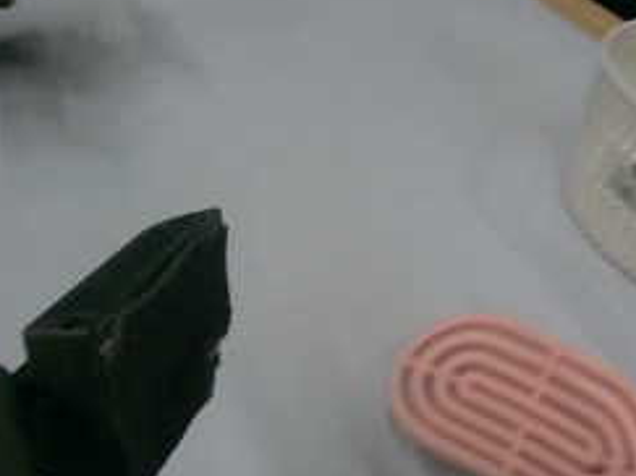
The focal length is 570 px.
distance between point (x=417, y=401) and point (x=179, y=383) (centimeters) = 16.5
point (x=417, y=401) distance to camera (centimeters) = 22.8
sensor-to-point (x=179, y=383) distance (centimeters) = 8.1
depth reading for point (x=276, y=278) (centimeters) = 31.0
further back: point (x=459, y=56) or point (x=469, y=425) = point (x=459, y=56)
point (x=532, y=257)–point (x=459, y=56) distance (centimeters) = 22.3
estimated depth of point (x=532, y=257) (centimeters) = 31.7
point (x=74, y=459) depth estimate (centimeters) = 7.1
